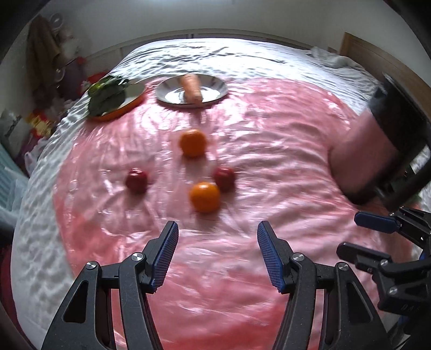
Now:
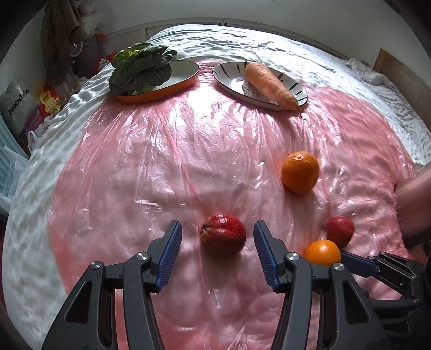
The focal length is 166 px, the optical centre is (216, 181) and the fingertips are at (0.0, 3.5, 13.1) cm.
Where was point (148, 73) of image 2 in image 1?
[112, 99]
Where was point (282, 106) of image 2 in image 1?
[195, 103]
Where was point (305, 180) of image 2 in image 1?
[193, 146]
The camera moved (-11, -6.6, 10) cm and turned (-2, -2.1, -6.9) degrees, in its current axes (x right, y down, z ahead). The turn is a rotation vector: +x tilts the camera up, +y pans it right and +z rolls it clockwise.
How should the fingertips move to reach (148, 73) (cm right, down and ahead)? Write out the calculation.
Match in image 1: (112, 99)
Lens distortion: too large to triangulate
Depth by eye ≈ 21.8 cm
Right of the camera ≈ -11.4 cm
Down from the camera ≈ -18.1 cm
From the fingertips = (right, down, depth) - fingertips = (-11.4, -18.1, 21.8) - (0.0, 3.5, 13.1) = (-11.4, -21.6, 8.7) cm
Between the fingers? no
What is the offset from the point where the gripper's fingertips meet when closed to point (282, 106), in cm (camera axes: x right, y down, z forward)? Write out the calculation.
Match in image 1: (195, 103)
Lens distortion: too large to triangulate
Depth by eye ≈ 21.2 cm
Right of the camera ≈ 9.8 cm
Down from the camera ≈ -11.1 cm
From the fingertips = (right, down, depth) - fingertips = (9.8, -11.1, 21.2) - (0.0, 3.5, 13.1) = (9.8, -14.6, 8.1) cm
Between the fingers? no
